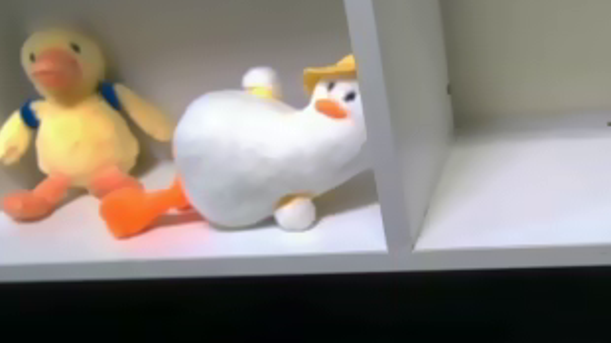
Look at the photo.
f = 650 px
How far does the yellow duck at pixel 66,123 lie from the point of view of this shot?
(A) 166.7 cm
(B) 70.7 cm
(C) 108.5 cm
(D) 46.0 cm
Answer: D
Guess how far the white goose at pixel 272,150 is from the lens.
(A) 36.0 cm
(B) 76.5 cm
Answer: A
I'd like to know the distance between the yellow duck at pixel 66,123 and the white goose at pixel 272,150.
(A) 8.0 cm
(B) 17.0 cm
(C) 3.8 cm
Answer: B
camera-to-surface at 26,205 minus camera-to-surface at 239,121?
(A) 4.8 cm
(B) 8.5 cm
Answer: B
